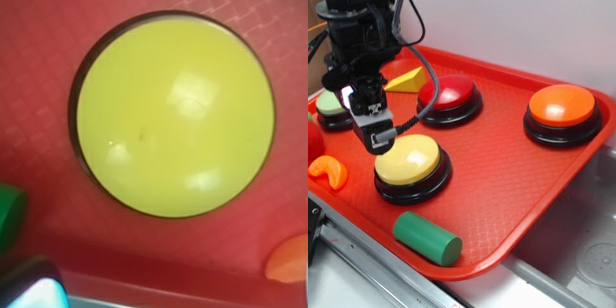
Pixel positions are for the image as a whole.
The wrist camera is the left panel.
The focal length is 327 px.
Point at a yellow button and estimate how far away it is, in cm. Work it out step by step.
Location: (174, 114)
Edges: (100, 186), (243, 42)
Size in pixels = √((243 - 100)² + (186 - 42)²) = 203 px
Physical size ≈ 7.3 cm
Depth = focal length × physical size / size in pixels = 327 × 7.3 / 203 = 11.8 cm
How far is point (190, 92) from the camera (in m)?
0.111
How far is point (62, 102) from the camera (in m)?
0.141
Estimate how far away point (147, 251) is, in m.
0.158
